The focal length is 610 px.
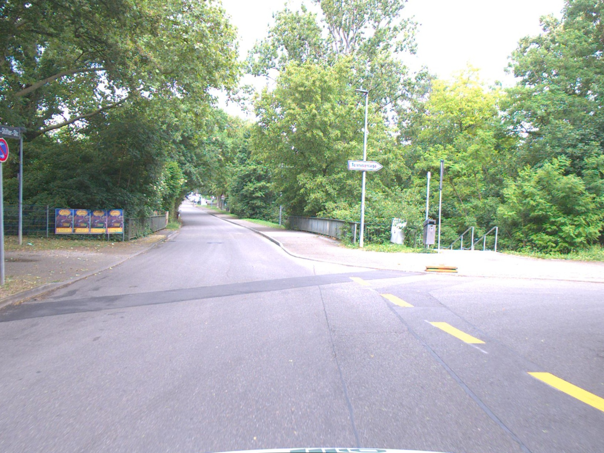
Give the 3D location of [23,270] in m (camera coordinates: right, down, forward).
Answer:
(-6.82, 1.03, 14.97)

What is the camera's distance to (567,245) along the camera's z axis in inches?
1046

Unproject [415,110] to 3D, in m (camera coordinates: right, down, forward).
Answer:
(11.47, -11.14, 61.43)

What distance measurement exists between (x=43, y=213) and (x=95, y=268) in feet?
38.7

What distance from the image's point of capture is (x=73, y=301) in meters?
10.4

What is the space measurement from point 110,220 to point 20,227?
11.9 feet

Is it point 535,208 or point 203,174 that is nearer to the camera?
point 535,208

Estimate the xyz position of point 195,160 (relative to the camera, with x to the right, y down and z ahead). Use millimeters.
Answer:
(-9797, -5801, 56148)

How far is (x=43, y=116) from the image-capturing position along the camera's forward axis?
30987 millimetres

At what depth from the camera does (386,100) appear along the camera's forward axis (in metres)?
50.2

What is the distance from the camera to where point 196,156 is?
2215 inches

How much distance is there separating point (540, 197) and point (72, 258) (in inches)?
754

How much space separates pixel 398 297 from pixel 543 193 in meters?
19.2

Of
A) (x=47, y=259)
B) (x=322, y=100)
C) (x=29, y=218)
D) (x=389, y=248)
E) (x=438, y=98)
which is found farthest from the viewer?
(x=438, y=98)

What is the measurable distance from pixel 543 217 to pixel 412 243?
795 centimetres

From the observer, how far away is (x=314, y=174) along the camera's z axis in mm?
40715

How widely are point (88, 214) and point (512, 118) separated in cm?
2349

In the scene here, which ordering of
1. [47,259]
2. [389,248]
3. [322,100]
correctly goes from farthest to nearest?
[322,100] > [389,248] > [47,259]

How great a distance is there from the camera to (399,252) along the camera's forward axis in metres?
21.3

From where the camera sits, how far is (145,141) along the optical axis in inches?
1021

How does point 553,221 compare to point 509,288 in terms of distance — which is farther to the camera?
point 553,221

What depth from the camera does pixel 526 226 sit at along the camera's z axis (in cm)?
2852
